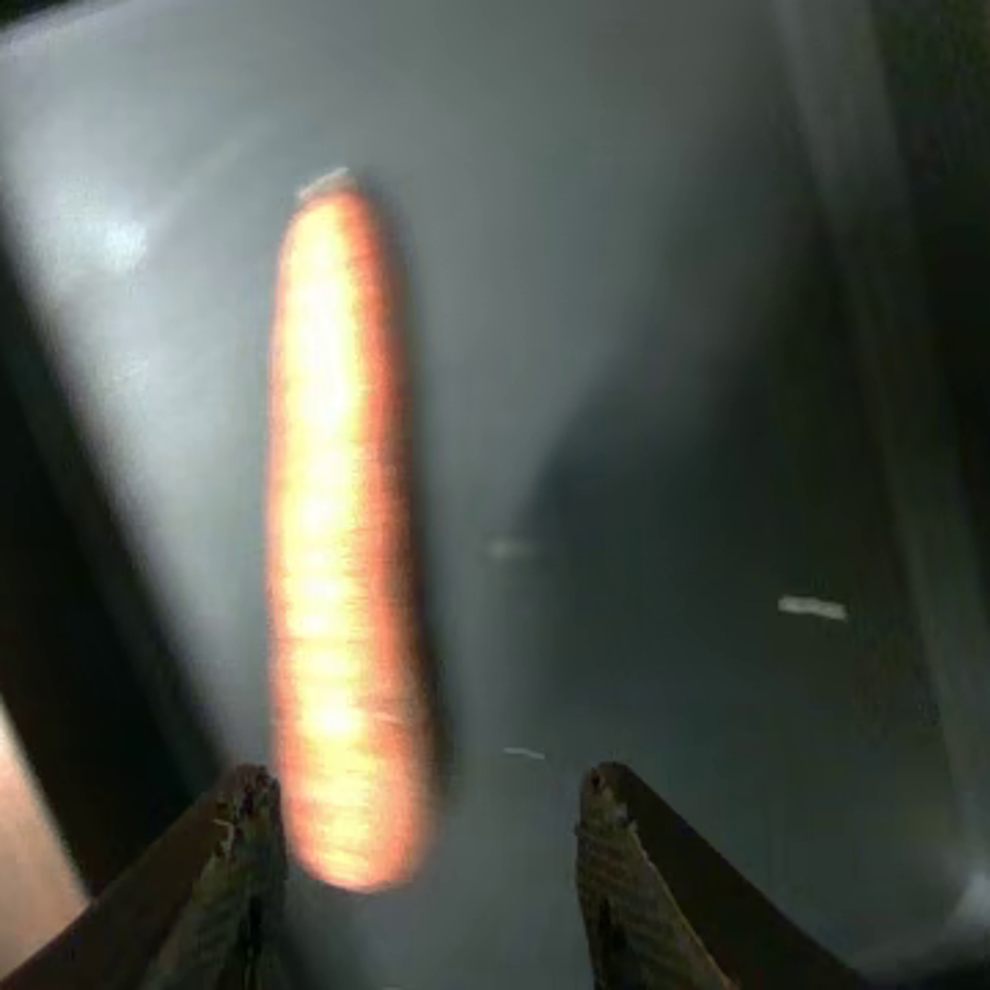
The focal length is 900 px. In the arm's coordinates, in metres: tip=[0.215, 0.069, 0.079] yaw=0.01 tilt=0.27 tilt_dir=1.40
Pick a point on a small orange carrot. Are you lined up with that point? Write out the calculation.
Small orange carrot: at (347, 686)
Where the gripper would land: (394, 598)
Error right in the picture ≈ -0.009 m
Error up in the picture ≈ -0.014 m
Picture right, in the arm's axes = (cos(yaw), sin(yaw)) = (cos(0.01), sin(0.01)) = (1.000, 0.010)
Picture up, in the arm's axes = (-sin(yaw), cos(yaw)) = (-0.010, 1.000)
Move = error right × picture right + error up × picture up = -0.009 × (1.000, 0.010) + (-0.014) × (-0.010, 1.000) = (-0.009, -0.014) m
Goal = tip + move = (0.215, 0.069) + (-0.009, -0.014) = (0.206, 0.055) m
Length of the move = √((-0.009)² + (-0.014)²) = 0.017 m
Lined up (within 0.02 m)? 0.017 < 0.02, so yes
